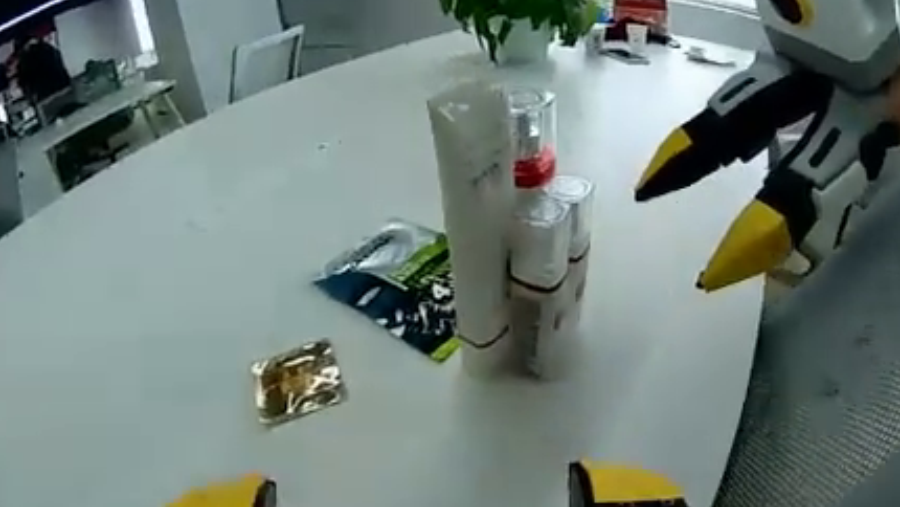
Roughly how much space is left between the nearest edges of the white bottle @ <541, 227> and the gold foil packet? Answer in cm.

approximately 11.5 centimeters

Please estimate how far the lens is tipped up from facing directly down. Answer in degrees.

approximately 54°

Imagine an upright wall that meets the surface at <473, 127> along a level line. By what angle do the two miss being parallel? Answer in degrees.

approximately 8°

